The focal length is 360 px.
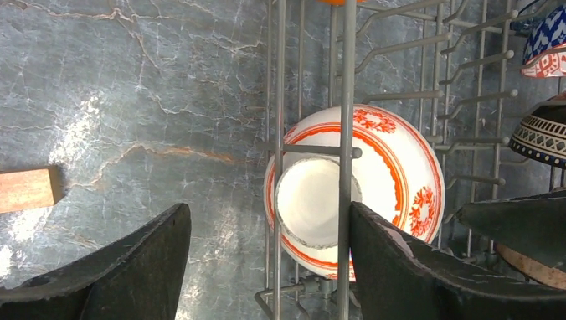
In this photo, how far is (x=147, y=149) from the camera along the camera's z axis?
0.266 meters

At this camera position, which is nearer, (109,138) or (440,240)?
(109,138)

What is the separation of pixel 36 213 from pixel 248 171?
0.154 m

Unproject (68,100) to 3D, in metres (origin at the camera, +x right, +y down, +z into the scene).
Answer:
(-0.148, -0.041, 0.244)

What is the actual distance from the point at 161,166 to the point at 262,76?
0.107 m

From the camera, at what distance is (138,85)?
260 millimetres

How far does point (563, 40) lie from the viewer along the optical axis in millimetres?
290

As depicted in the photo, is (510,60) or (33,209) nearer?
(33,209)

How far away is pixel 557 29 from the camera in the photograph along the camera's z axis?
296 mm

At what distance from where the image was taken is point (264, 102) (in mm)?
297

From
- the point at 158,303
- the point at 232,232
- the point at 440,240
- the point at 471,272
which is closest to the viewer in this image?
the point at 471,272

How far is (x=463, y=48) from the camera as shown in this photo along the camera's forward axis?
0.373 meters

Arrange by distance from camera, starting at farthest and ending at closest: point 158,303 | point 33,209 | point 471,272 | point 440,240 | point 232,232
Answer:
point 440,240 → point 232,232 → point 33,209 → point 158,303 → point 471,272

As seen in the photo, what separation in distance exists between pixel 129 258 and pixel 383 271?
0.068 meters

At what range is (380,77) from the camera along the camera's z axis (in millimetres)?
337

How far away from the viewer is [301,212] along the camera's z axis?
0.619ft

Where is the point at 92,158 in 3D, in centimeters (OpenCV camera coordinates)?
(-13.6, -0.1, 25.2)

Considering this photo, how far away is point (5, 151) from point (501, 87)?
1.384 feet

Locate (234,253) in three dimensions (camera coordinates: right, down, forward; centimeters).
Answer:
(-4.0, 7.7, 29.7)

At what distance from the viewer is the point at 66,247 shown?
0.250 m

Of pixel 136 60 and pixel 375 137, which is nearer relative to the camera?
pixel 375 137

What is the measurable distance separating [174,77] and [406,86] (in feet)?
0.702

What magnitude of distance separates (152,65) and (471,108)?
0.316 m
